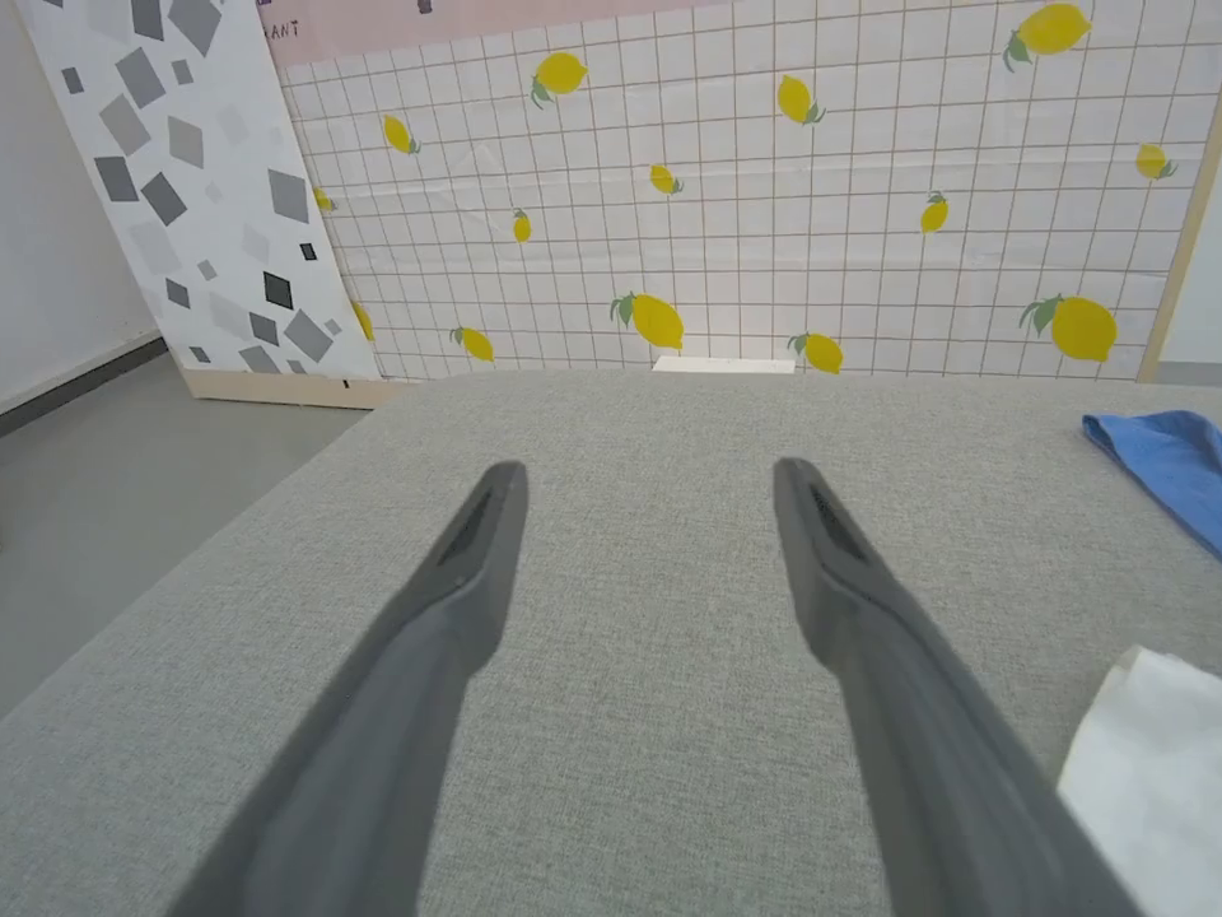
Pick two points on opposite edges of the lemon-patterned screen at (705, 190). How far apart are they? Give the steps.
True span: about 123.4 cm
Endpoints: (318, 190), (1193, 190)
Span in pixels = 1193 - 318 = 875 px
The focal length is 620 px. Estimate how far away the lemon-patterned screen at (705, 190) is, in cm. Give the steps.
Distance from the camera = focal length * true span / span in pixels = 620 * 123.4 / 875 = 87.4 cm
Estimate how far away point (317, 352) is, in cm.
124.3
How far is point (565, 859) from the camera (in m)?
0.185
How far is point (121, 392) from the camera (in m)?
1.591
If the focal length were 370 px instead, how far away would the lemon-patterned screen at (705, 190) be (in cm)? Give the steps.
Distance from the camera = focal length * true span / span in pixels = 370 * 123.4 / 875 = 52.2 cm
